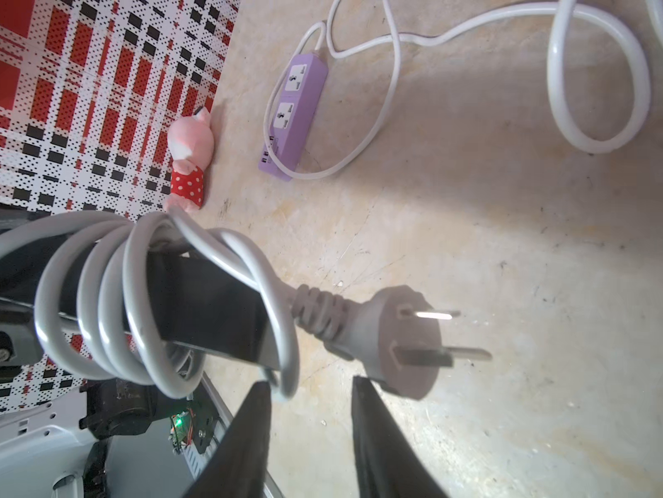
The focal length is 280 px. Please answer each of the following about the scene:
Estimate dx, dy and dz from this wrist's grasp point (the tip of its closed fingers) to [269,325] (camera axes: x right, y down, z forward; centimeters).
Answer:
(-1.6, -2.3, 0.6)

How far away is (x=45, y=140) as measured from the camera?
47.6cm

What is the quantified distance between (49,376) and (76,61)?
0.633 meters

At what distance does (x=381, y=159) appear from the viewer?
1.030 ft

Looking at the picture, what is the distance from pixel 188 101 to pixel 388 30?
515mm

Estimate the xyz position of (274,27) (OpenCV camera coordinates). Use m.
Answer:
(-0.105, -0.379, 0.497)

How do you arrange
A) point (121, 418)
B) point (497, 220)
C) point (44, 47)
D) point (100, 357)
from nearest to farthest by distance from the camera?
point (100, 357)
point (497, 220)
point (121, 418)
point (44, 47)

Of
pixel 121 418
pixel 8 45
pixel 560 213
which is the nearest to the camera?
pixel 560 213

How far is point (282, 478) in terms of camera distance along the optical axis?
33.6 cm

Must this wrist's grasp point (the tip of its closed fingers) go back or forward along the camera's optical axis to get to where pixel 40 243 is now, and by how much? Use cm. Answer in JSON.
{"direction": "forward", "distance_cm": 2.1}

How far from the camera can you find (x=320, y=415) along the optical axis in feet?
1.032

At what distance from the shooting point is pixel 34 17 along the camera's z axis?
42.4 centimetres

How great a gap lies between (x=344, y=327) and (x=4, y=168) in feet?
2.321

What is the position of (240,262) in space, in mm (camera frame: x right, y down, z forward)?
(-33, 4, 99)

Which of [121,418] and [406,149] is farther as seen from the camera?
[121,418]

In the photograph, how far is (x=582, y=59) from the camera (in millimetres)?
219

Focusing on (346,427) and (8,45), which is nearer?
(346,427)

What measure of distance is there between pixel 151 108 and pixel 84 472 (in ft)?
2.939

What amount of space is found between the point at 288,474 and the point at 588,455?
0.937 ft

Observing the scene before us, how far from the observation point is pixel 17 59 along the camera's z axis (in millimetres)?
424

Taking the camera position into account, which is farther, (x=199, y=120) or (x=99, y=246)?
(x=199, y=120)

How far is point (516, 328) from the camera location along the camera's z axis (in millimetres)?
220

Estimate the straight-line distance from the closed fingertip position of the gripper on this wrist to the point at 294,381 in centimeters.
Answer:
0.9

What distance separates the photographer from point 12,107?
435 mm

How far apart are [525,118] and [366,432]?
0.852 ft

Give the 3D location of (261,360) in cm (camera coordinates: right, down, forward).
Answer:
(-2.6, 3.7, 10.0)

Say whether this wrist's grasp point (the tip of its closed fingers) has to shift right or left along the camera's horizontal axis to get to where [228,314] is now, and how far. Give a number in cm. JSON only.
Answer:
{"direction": "left", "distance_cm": 3.0}
